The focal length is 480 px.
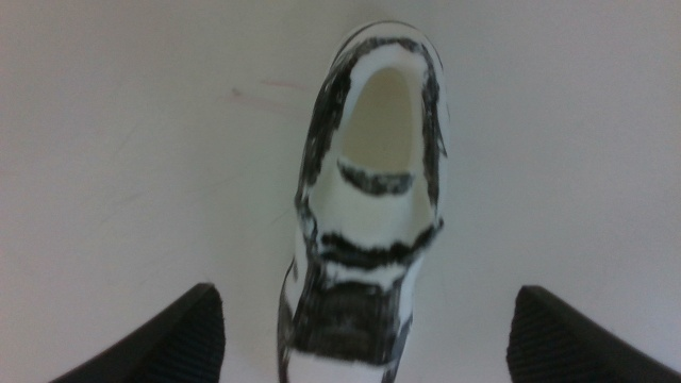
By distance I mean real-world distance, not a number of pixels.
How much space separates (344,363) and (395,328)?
0.025 meters

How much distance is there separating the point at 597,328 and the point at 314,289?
10.1 cm

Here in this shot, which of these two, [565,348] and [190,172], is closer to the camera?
[565,348]

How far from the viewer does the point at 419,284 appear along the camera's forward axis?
22.2 centimetres

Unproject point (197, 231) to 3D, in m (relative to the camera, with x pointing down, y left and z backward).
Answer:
(0.019, 0.067, -0.224)

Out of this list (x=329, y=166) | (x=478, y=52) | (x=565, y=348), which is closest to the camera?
(x=565, y=348)

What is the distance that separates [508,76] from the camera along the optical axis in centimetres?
20.6

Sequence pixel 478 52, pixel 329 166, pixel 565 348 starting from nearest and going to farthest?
pixel 565 348 < pixel 329 166 < pixel 478 52

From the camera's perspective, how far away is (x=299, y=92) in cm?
21.2

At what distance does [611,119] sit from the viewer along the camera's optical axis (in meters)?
0.207

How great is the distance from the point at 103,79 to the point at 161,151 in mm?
40

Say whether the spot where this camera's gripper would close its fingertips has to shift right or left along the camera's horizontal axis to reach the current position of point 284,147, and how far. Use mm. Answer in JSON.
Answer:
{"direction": "left", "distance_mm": 32}

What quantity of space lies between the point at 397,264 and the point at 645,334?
0.444 ft

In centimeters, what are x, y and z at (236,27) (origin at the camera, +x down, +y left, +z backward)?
(-7.1, 4.5, -20.9)

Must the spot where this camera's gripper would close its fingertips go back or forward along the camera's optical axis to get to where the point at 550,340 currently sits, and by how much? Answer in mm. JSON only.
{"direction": "back", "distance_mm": 20}

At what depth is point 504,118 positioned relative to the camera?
0.686 feet

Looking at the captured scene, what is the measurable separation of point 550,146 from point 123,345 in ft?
0.610

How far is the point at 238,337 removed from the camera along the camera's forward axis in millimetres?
231

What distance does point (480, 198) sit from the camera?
8.46 inches

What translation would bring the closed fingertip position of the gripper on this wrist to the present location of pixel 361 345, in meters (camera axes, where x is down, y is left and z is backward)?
(0.026, -0.001, -0.060)

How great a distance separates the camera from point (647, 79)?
0.204 m

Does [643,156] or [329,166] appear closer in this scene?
[329,166]

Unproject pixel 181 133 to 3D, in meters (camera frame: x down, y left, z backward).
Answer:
(-0.026, 0.072, -0.217)

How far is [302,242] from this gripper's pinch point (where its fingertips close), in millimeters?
63

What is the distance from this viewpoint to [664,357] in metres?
0.221

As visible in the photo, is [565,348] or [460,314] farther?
[460,314]
